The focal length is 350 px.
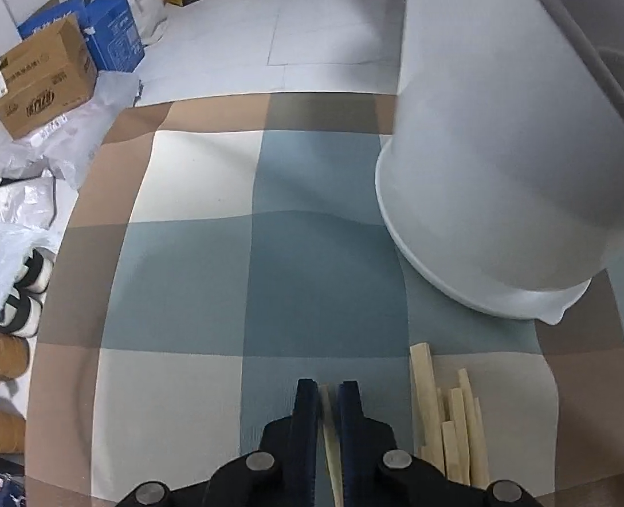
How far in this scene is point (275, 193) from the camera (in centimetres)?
16.7

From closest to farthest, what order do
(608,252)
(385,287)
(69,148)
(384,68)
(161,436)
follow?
1. (608,252)
2. (161,436)
3. (385,287)
4. (69,148)
5. (384,68)

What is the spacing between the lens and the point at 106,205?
167mm

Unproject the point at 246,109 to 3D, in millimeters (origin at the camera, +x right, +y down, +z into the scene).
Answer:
(-40, -88, 201)

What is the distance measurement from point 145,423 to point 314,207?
119 millimetres

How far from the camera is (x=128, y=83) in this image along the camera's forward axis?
84.5 cm

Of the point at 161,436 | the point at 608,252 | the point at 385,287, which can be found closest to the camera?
the point at 608,252

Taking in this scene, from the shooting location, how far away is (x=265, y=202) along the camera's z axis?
0.540ft

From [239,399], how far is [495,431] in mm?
102

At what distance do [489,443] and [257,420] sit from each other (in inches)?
3.58

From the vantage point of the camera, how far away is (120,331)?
13.4cm

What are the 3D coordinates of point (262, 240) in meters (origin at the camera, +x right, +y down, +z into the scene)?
(-0.022, -0.006, 0.155)

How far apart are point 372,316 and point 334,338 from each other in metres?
0.018

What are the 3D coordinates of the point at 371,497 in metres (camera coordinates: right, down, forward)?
(0.013, 0.053, 0.064)

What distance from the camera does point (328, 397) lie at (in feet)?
0.396

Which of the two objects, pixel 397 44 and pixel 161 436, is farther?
pixel 397 44

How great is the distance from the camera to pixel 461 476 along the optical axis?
0.322 ft

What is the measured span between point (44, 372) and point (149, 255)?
7.7 centimetres

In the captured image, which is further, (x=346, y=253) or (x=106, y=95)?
(x=106, y=95)

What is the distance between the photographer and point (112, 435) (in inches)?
4.40

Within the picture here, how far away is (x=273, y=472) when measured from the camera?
68mm

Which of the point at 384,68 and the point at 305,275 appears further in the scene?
the point at 384,68

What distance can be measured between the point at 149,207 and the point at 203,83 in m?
0.929
